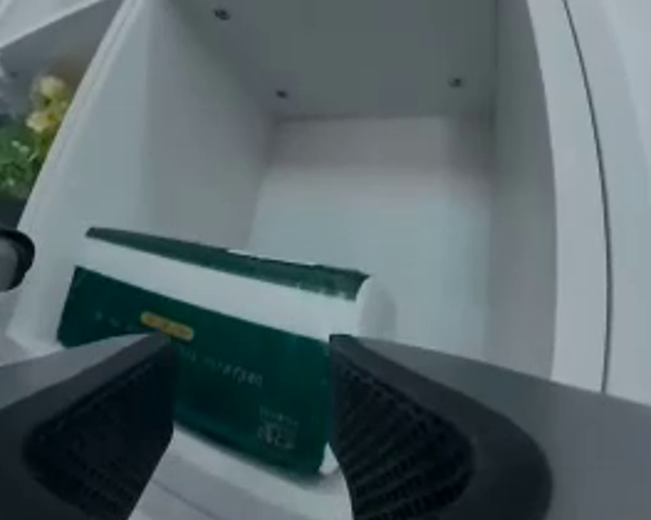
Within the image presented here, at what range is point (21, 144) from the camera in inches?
14.20

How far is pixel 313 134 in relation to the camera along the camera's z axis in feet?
1.401

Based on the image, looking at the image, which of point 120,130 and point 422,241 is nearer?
point 120,130

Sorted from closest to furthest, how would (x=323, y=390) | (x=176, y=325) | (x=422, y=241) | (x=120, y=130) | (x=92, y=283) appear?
(x=323, y=390)
(x=176, y=325)
(x=92, y=283)
(x=120, y=130)
(x=422, y=241)

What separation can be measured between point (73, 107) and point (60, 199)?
0.245 feet

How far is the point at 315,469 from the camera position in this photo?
13.2cm

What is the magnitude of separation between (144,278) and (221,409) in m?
0.070

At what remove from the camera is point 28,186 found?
15.38 inches

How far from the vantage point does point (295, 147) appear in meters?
0.432

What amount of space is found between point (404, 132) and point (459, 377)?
354mm

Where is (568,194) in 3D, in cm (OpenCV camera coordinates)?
(7.6, -1.6, 10.9)

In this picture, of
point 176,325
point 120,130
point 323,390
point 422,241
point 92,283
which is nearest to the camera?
point 323,390

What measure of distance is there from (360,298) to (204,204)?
0.815 ft

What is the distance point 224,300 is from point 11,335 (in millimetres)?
154

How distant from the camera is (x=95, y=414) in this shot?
6.8 centimetres

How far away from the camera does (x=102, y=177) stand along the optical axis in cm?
22.7

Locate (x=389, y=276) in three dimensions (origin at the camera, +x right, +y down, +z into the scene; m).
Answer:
(0.062, 0.016, 0.372)

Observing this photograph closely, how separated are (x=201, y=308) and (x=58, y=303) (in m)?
0.133

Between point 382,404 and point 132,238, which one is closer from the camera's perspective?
point 382,404

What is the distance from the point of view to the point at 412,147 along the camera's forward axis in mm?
386

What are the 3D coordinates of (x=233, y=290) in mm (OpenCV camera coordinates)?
(-36, 13, 151)

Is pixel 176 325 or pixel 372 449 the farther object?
pixel 176 325

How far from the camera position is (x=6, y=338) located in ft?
0.610
